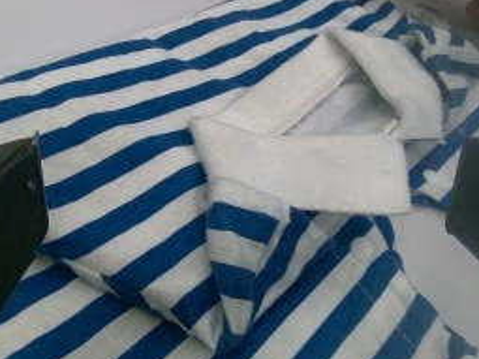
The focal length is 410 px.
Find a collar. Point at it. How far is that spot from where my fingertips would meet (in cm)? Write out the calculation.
Where the fingertips would meet: pixel (239, 152), depth ≈ 11.2 cm
Collar: pixel (312, 166), depth ≈ 17.3 cm
Ahead = object depth - fingertip depth = 17.3 - 11.2 = 6.1 cm
Right of the fingertips ≈ 3.7 cm
Down from the fingertips ≈ 0.7 cm
Distance = √(ahead² + right² + down²) = √(6.1² + 3.7² + 0.7²) = 7.2 cm
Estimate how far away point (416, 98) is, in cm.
20.6
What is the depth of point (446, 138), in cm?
21.8
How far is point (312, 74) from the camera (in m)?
0.22
